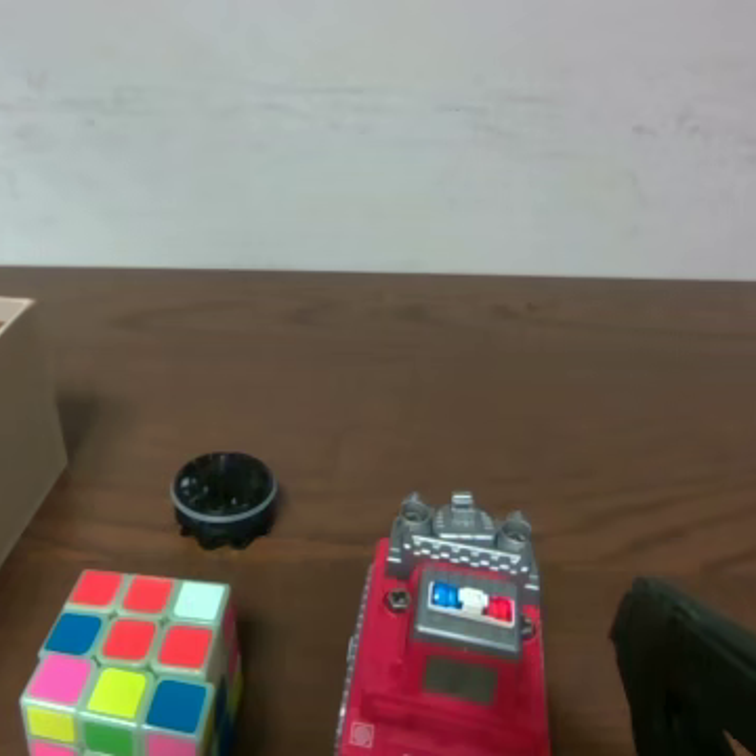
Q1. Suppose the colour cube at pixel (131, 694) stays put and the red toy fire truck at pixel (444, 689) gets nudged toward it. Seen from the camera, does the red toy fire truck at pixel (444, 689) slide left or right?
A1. left

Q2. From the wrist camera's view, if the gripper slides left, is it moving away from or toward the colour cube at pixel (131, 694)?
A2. toward

